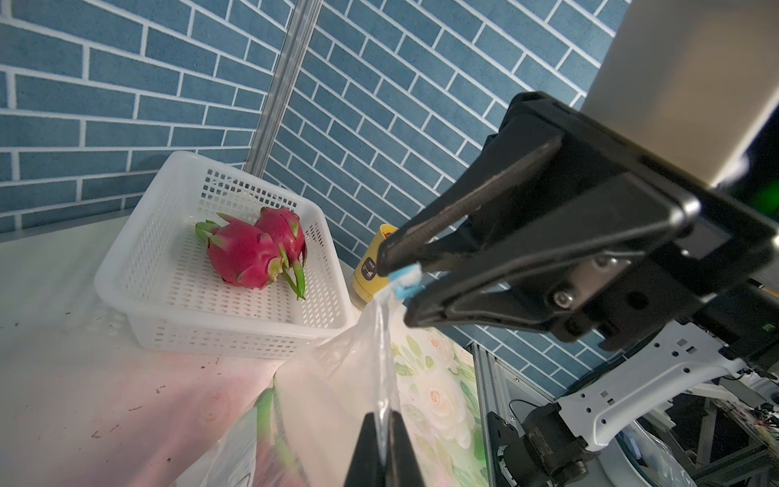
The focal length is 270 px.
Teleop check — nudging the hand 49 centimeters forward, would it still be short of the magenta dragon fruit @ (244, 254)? no
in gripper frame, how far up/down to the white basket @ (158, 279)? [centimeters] 10.1 centimeters down
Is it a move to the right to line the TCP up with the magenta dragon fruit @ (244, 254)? no
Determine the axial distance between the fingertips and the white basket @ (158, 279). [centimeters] about 25.9 centimeters
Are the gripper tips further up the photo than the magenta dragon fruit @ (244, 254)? no
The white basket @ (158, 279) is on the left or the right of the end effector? left
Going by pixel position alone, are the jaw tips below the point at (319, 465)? no
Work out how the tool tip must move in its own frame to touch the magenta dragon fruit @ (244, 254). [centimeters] 19.1 centimeters left, 7.8 centimeters down, 28.4 centimeters forward
